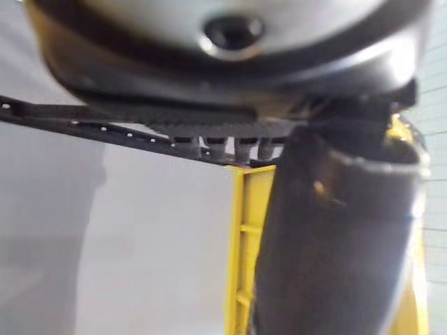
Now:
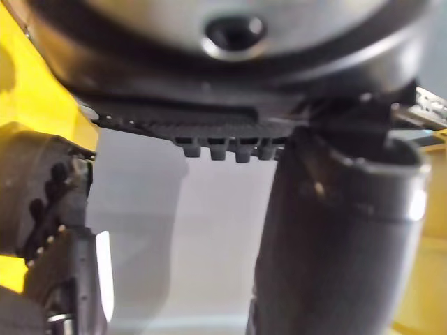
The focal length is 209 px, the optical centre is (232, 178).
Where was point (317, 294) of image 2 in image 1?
on the gripper
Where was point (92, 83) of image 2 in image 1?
on the gripper
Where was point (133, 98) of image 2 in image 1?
on the gripper
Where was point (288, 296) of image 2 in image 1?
on the gripper
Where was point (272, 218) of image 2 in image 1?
on the gripper
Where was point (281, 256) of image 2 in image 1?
on the gripper
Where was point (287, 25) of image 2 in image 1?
moved
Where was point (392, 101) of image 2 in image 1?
on the gripper
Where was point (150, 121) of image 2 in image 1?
on the gripper
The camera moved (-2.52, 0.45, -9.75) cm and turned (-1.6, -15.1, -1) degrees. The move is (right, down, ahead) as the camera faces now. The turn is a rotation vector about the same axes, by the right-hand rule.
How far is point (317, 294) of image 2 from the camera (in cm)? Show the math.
In image 1: it moves with the camera, so can't triangulate
Estimated depth ≈ 5.3 cm
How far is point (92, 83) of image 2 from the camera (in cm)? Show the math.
In image 1: it moves with the camera, so can't triangulate
Estimated depth ≈ 4.9 cm
